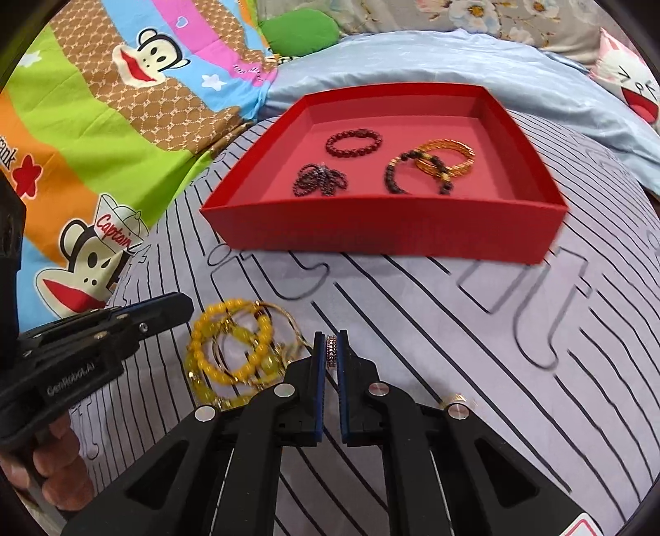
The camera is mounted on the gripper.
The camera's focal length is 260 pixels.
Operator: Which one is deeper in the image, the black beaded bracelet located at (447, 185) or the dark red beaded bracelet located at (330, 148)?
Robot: dark red beaded bracelet
